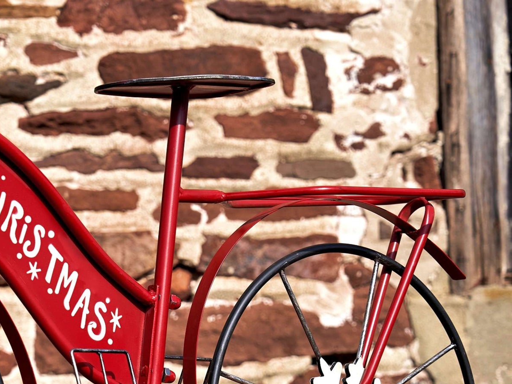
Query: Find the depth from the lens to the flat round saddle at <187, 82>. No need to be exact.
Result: 0.86 m
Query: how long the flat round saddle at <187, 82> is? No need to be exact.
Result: 0.13 m
